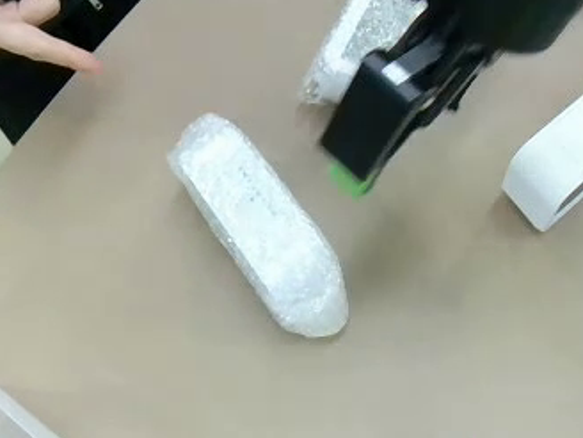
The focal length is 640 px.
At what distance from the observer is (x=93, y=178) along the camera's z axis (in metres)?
0.547

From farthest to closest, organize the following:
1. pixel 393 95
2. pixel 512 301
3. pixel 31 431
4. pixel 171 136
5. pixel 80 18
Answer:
pixel 80 18, pixel 171 136, pixel 512 301, pixel 31 431, pixel 393 95

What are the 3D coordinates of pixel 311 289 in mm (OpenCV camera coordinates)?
(13, 44, 407)

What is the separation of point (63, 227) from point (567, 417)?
438 millimetres

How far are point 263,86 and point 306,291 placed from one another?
22.6 centimetres

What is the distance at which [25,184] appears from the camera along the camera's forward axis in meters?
0.555

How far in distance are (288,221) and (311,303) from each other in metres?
0.056

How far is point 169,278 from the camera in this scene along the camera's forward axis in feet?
1.650

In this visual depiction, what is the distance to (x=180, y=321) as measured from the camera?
1.602 ft

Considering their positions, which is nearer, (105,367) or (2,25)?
(2,25)

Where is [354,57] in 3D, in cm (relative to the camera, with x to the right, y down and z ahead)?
(5.1, -12.8, 50.0)

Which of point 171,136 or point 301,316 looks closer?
point 301,316

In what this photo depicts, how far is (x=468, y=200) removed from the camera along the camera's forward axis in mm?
498

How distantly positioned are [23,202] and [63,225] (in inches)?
2.00

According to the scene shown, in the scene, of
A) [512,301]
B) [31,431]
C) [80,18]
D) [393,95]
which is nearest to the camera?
[393,95]

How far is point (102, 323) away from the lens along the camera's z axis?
495 millimetres

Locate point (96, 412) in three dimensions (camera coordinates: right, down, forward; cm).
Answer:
(-15.1, 14.9, 46.8)

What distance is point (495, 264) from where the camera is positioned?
47.7 cm

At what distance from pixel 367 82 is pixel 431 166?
268 mm

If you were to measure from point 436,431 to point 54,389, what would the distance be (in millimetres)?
300

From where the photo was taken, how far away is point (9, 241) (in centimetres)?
53.5

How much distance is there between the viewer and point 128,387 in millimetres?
473

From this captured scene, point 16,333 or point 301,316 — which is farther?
point 16,333
